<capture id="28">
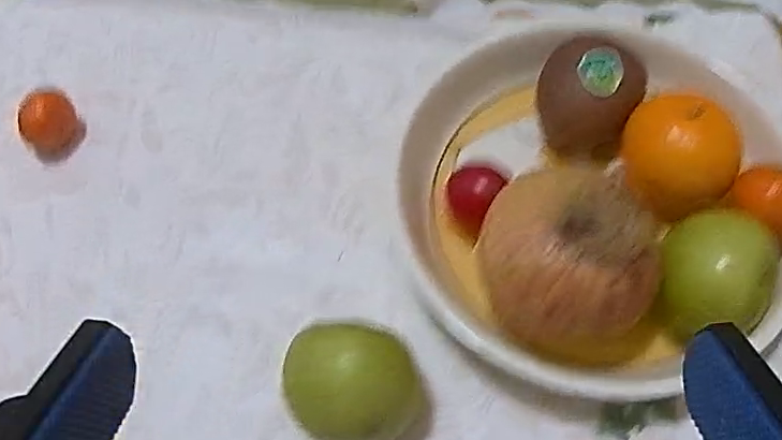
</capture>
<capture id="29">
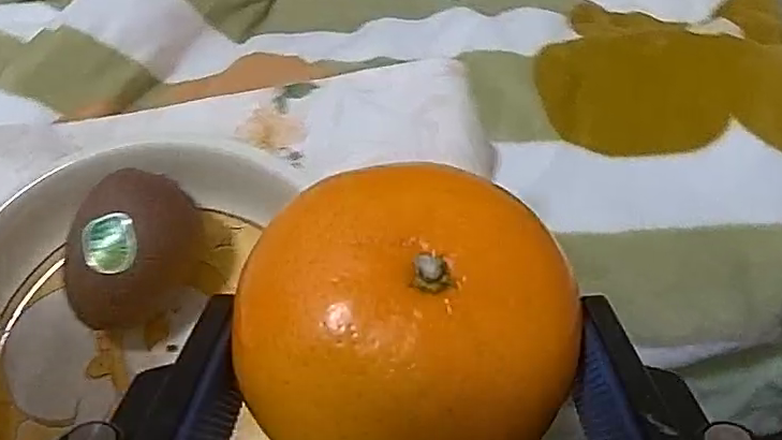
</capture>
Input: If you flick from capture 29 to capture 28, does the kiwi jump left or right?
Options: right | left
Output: right
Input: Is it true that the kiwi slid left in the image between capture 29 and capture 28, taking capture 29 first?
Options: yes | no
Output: no
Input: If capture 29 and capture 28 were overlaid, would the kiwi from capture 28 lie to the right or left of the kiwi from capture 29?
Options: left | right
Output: right
